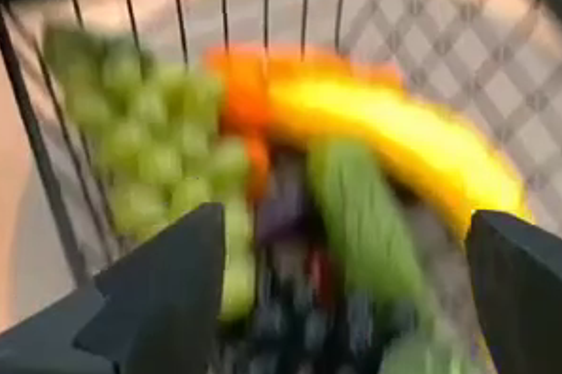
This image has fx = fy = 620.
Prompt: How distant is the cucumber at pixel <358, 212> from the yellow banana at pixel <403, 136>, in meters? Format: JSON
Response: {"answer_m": 0.049}

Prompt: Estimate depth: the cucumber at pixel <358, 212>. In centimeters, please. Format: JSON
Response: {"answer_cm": 27.3}

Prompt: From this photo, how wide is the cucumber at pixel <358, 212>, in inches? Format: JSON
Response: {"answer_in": 1.4}

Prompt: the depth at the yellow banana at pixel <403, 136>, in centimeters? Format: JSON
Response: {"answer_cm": 29.9}

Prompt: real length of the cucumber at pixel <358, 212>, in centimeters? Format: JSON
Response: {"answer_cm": 8.2}

